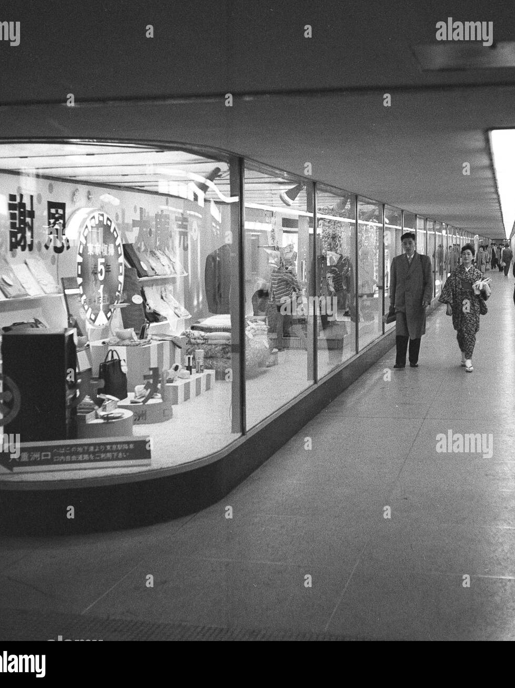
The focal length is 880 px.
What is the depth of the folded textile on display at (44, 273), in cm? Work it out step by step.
Edge pixels: (31, 257), (53, 293)
Real span ≈ 30.5 cm
Span in the image = √((53 - 31)² + (293 - 257)²) = 42 px
Depth = focal length × real span / span in the image = 880 × 30.5 / 42 = 639.0 cm
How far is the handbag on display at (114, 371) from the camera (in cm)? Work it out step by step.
Edge pixels: (111, 349), (119, 400)
Real span ≈ 39.2 cm
Span in the image = √((119 - 111)² + (400 - 349)²) = 52 px
Depth = focal length × real span / span in the image = 880 × 39.2 / 52 = 663.4 cm
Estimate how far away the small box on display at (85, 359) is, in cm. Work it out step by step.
Edge pixels: (83, 348), (85, 371)
Real span ≈ 17.6 cm
Span in the image = √((85 - 83)² + (371 - 348)²) = 23 px
Depth = focal length × real span / span in the image = 880 × 17.6 / 23 = 673.4 cm
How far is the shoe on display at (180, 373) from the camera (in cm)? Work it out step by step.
Edge pixels: (167, 374), (191, 374)
Real span ≈ 19.6 cm
Span in the image = 191 - 167 = 24 px
Depth = focal length × real span / span in the image = 880 × 19.6 / 24 = 718.7 cm
